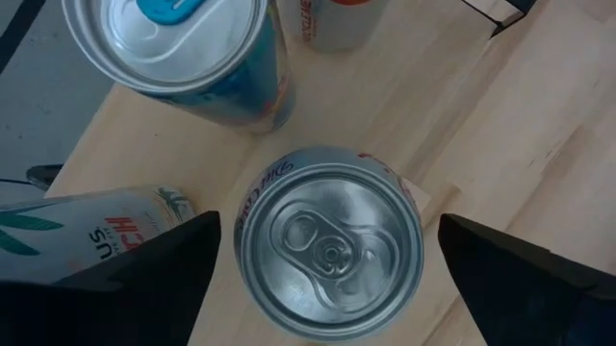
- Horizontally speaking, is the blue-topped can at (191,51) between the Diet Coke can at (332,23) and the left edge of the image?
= yes
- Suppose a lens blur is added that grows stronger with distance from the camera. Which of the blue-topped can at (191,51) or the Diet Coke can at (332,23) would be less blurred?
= the blue-topped can
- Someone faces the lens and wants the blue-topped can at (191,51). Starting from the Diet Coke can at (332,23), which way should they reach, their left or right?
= right
